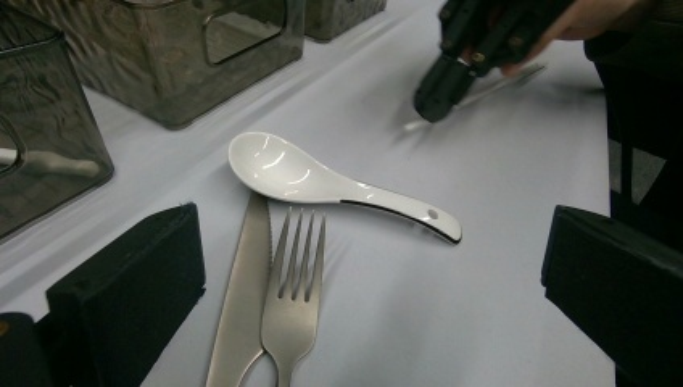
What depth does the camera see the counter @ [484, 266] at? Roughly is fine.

18cm

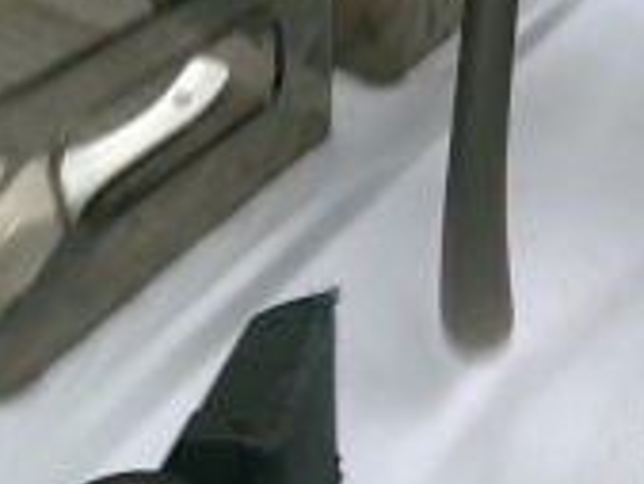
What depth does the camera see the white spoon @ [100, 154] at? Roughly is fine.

21cm

